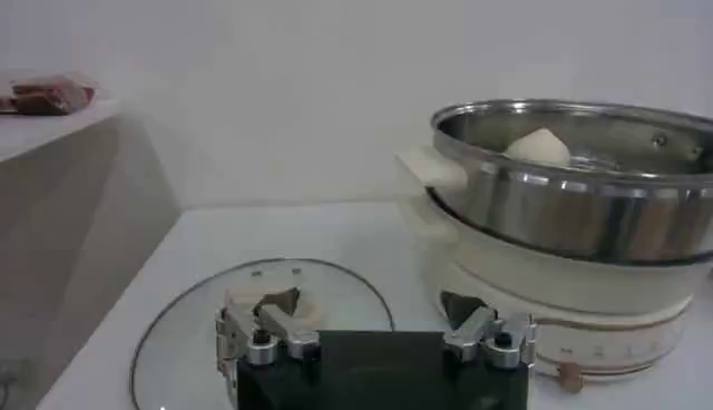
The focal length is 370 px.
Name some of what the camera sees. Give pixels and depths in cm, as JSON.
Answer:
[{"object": "cover", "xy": [188, 347], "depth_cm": 40.3}, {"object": "steamer", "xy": [569, 189], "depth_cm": 26.5}]

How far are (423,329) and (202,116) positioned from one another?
51.0 cm

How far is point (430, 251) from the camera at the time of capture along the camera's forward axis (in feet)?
1.476

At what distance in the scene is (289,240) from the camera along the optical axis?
1.986 feet

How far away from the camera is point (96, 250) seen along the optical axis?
2.508 feet

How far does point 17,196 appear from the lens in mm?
701

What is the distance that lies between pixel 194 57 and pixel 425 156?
1.479 ft

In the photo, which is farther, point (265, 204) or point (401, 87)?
point (265, 204)

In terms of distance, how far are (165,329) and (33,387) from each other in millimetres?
824

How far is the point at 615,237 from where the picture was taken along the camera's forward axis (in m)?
0.269

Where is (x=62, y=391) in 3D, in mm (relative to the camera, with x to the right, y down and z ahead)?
(-284, 181, 356)

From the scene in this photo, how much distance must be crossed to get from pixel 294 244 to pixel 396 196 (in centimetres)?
23.6

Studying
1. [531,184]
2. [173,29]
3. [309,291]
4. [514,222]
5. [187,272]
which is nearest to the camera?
[531,184]

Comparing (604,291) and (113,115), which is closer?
(604,291)

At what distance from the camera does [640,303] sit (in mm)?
306

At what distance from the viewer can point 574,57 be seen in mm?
615

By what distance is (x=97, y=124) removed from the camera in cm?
64.3

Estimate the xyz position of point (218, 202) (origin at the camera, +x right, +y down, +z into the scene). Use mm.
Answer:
(-267, -7, 722)
